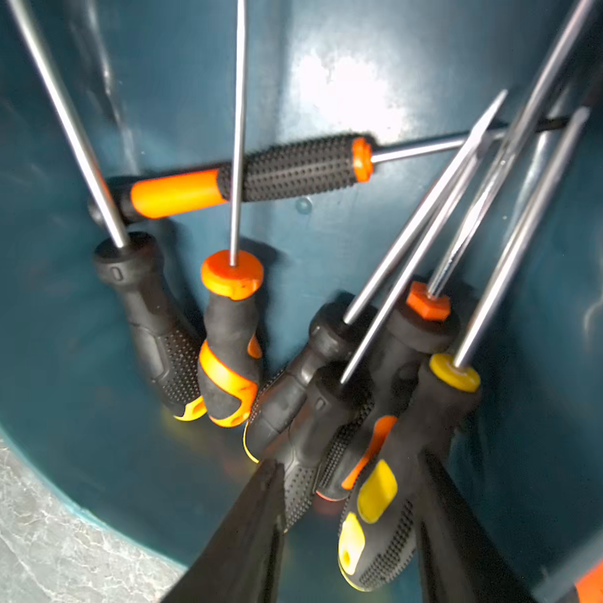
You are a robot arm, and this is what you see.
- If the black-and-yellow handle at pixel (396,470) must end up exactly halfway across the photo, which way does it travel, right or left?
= left
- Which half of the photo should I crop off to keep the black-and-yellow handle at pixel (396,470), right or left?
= left
